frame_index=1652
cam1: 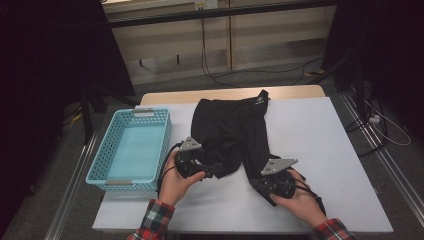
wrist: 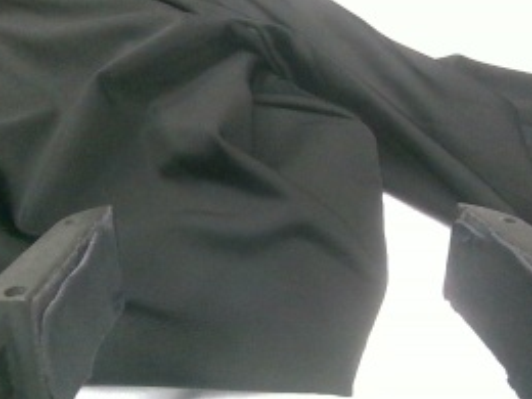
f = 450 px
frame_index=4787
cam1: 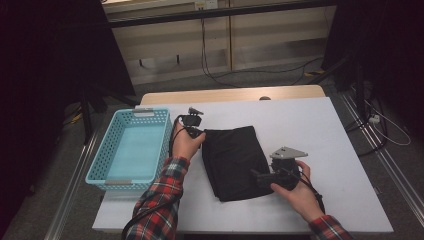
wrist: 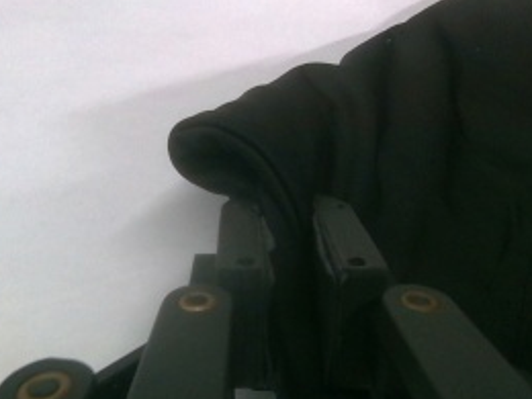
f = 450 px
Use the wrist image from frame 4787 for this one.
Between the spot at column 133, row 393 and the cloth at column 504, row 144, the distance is 17.2 centimetres.
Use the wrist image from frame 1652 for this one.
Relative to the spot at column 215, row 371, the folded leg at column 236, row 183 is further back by 4.1 centimetres.
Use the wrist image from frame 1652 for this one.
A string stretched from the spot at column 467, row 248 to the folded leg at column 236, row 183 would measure 10.6 centimetres.
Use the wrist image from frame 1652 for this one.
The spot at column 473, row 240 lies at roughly 9.2 centimetres from the camera.
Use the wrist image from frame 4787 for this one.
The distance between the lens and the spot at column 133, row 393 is 5.2 centimetres.
